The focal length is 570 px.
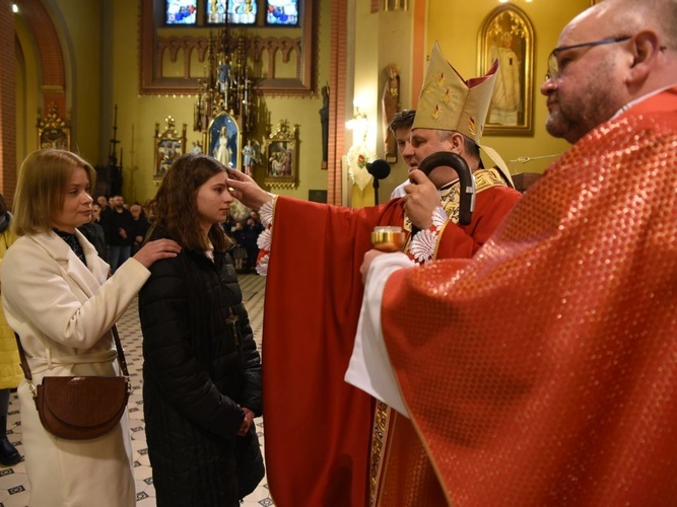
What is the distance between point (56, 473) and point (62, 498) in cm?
8

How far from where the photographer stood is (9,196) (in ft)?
33.7

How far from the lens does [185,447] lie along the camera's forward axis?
1.91m

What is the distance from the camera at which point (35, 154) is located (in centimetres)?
196

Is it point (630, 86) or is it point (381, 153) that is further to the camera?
point (381, 153)

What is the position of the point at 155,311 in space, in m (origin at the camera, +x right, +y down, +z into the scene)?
(-0.60, 0.19, 1.87)

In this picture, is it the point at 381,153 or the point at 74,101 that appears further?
the point at 74,101

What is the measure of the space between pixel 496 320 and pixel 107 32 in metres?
18.2

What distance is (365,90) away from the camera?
9545 mm

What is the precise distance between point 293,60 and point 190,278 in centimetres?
1596

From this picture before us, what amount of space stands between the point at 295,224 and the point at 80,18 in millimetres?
15941

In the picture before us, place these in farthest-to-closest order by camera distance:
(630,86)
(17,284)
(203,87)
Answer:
(203,87)
(17,284)
(630,86)

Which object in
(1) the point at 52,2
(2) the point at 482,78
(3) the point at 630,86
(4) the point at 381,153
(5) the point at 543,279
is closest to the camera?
(5) the point at 543,279

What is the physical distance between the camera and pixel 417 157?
2.18 m

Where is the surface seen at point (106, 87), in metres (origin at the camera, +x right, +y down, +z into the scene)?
(-6.78, -4.84, 16.56)

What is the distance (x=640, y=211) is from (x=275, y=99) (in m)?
16.5

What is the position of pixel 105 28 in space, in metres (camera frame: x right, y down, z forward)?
(-6.78, -6.53, 16.50)

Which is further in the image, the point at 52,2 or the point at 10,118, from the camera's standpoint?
the point at 52,2

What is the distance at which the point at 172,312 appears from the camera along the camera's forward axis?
6.15 feet

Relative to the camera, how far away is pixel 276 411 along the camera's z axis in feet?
6.64

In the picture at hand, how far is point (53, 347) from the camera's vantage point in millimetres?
1868

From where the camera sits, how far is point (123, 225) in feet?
34.0

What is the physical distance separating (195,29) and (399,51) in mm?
10020
